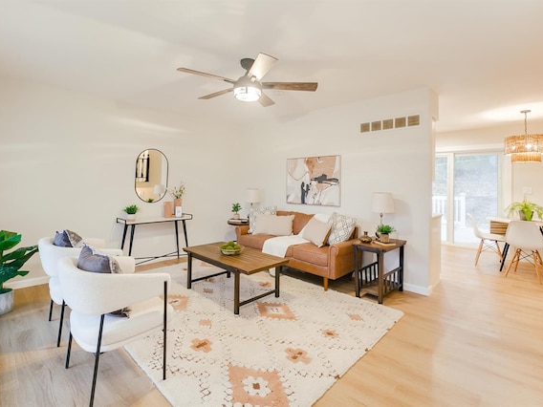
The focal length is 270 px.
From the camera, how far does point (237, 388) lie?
1842 mm

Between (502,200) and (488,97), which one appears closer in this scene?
(488,97)

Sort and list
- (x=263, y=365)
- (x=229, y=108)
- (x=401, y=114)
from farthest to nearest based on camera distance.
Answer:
(x=229, y=108)
(x=401, y=114)
(x=263, y=365)

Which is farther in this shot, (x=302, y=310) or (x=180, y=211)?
(x=180, y=211)

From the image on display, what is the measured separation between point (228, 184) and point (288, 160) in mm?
1501

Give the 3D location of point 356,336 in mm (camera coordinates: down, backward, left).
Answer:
(1218, -2492, -772)

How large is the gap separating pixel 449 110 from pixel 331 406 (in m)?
4.65

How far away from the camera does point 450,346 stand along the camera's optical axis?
2.37 metres

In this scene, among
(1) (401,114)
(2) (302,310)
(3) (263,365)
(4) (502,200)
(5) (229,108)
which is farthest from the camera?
(4) (502,200)

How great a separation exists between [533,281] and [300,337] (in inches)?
154

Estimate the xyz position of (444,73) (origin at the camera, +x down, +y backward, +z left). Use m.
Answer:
(-1.46, -3.05, -1.93)

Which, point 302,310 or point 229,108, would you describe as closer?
point 302,310

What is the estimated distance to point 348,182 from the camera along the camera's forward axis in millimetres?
4297

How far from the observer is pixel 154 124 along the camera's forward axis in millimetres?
4738

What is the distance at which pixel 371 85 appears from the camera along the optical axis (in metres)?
3.45

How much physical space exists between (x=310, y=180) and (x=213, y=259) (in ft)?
7.75

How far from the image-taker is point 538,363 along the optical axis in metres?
2.15

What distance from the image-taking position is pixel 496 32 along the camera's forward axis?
2.26 metres

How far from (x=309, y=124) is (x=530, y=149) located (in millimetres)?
3512

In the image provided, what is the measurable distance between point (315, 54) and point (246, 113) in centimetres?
246

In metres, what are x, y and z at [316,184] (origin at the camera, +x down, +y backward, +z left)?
(-0.32, -4.70, -0.78)

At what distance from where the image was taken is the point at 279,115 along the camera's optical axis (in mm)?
5055

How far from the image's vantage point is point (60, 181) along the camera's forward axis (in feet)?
12.6
